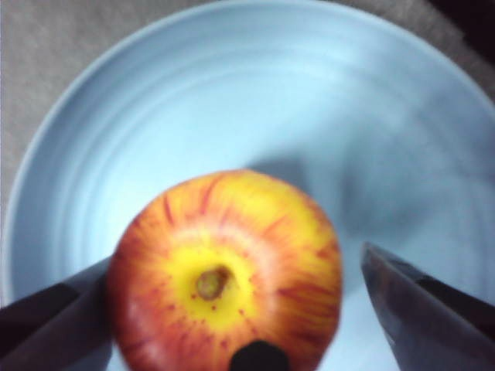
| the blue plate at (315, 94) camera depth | 142 millimetres |
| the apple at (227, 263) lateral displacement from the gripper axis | 6 millimetres to the left |
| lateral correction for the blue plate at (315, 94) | Right |
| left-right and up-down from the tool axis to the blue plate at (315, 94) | 25 millimetres to the right; 55 millimetres up |
